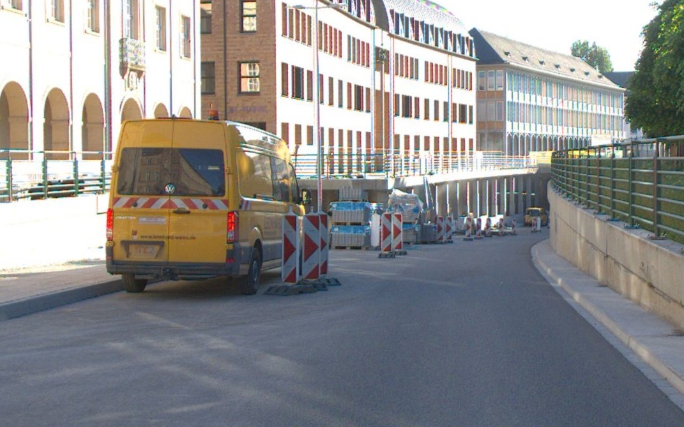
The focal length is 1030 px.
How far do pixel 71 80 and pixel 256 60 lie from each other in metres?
26.7

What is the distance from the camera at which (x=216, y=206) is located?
14920mm

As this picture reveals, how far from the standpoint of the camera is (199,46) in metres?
55.4

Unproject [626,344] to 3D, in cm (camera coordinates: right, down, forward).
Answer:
(290, 128, 1036)

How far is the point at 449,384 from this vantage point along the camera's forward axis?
825cm

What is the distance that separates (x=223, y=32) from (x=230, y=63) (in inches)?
78.0

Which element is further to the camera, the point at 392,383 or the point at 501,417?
the point at 392,383

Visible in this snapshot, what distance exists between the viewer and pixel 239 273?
15.5 metres

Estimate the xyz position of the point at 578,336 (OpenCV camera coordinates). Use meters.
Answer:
(2.54, 1.27, 10.93)

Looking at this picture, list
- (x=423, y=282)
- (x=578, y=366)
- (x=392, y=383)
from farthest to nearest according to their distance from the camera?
1. (x=423, y=282)
2. (x=578, y=366)
3. (x=392, y=383)

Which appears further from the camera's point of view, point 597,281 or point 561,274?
point 561,274

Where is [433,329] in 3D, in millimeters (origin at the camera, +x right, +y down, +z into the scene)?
(1029, 1245, 11594)

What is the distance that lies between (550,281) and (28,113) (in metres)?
25.0

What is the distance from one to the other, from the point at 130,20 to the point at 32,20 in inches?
374

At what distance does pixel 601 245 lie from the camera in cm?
1743

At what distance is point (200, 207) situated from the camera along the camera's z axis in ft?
49.0

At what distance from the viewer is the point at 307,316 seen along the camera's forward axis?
12.8m

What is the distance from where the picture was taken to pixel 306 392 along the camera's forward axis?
26.1 ft

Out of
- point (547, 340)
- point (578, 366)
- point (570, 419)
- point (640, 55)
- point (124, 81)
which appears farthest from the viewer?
point (640, 55)

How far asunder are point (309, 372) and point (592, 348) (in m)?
2.97

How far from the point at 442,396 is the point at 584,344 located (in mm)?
3097

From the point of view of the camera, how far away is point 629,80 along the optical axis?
52324 millimetres

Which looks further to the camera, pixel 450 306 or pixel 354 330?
pixel 450 306
